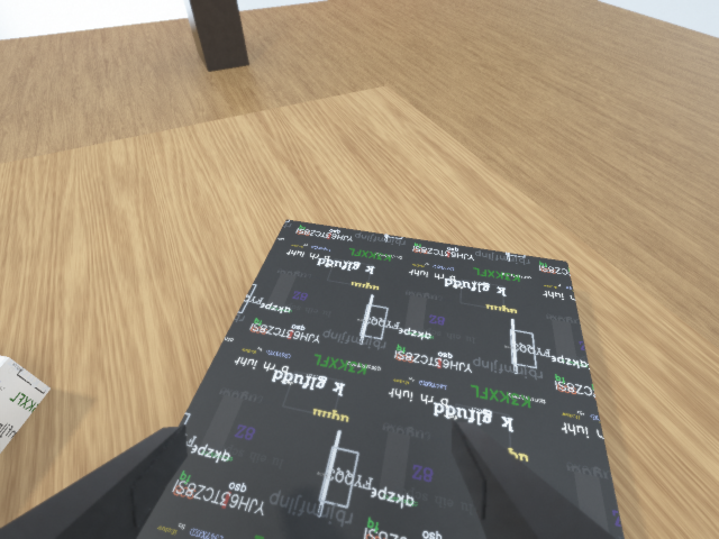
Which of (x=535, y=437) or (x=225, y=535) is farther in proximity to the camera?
(x=535, y=437)

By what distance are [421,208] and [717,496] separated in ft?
0.710

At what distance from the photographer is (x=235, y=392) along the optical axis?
165 mm

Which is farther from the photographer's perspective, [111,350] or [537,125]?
[537,125]

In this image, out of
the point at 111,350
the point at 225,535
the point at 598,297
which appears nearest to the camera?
the point at 225,535

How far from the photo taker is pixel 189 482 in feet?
0.466

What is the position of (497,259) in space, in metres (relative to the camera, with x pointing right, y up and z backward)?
(0.079, 0.005, -0.219)

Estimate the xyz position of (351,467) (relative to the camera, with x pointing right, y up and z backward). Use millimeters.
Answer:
(-3, -75, -146)

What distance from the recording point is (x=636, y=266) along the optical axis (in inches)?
60.64

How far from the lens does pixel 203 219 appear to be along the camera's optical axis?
27.8cm

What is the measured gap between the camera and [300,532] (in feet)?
0.433

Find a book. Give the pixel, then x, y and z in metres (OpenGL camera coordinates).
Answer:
(384,393), at (0.011, -0.053, -0.166)

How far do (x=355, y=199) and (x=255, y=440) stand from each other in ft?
0.628

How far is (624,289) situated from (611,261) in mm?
1579

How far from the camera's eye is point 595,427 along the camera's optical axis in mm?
157

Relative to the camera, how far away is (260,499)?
0.139 meters

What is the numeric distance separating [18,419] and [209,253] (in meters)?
0.125

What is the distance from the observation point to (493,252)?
0.224m
